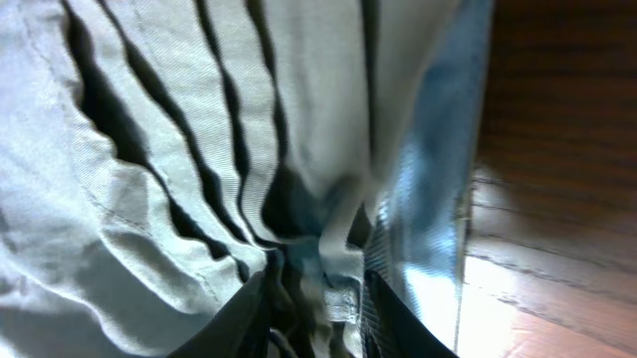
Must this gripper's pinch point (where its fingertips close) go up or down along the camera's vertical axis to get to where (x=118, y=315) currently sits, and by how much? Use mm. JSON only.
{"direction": "down", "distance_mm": 26}

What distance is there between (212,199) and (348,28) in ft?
0.22

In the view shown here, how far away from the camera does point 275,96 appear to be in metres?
0.09

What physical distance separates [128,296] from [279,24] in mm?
131

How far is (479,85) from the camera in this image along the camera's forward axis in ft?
0.23

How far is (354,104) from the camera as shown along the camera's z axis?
0.08 meters

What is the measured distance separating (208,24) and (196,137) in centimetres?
3.3

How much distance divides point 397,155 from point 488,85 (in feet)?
0.09

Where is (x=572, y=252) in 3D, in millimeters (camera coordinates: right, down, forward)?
(61, 18, 75)

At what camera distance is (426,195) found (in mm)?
86

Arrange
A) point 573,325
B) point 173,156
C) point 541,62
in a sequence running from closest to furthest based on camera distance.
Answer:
1. point 541,62
2. point 573,325
3. point 173,156

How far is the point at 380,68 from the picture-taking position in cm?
7.5

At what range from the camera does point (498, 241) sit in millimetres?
83

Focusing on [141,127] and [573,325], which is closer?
[573,325]

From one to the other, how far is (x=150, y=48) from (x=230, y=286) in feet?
0.28

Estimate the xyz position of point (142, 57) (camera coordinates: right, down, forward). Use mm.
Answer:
(-51, -36, 94)

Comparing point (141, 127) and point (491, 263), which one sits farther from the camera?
point (141, 127)

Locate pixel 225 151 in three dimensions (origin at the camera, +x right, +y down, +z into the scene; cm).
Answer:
(-2.7, -0.8, 9.7)

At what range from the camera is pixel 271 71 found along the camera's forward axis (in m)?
0.08

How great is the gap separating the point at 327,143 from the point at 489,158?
3.9 cm

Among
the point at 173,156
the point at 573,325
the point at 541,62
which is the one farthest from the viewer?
the point at 173,156

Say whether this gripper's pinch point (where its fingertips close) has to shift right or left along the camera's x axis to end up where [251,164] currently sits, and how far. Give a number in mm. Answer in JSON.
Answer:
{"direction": "left", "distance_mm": 19}

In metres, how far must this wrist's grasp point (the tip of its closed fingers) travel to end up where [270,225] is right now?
0.03

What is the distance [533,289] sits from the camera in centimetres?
8.4

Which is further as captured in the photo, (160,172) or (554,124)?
(160,172)

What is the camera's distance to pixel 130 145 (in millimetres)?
111

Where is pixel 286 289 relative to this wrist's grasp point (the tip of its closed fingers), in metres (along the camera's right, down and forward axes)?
(-0.009, 0.002, 0.012)
